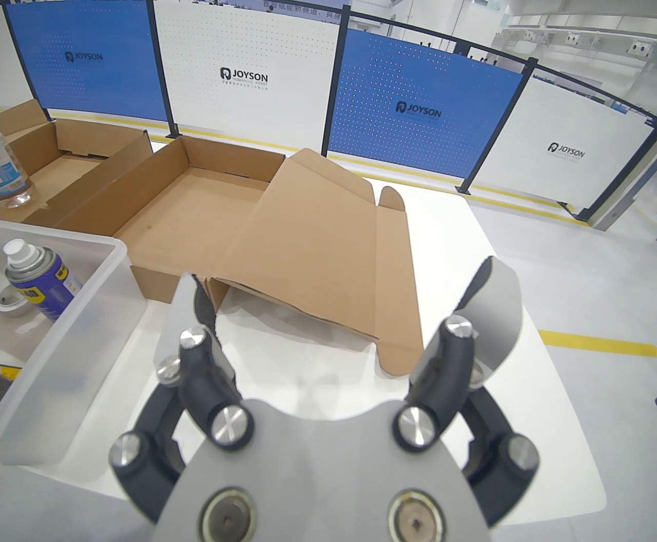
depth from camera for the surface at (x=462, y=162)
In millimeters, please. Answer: Approx. 2294 mm
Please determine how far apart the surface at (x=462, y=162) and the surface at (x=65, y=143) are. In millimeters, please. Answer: Approx. 2673 mm
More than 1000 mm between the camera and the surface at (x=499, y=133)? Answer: Yes
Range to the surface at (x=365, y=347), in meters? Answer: Approx. 0.300 m
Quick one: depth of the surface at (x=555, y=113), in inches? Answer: Approx. 73.0 in
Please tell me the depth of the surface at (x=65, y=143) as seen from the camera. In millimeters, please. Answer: Approx. 459 mm
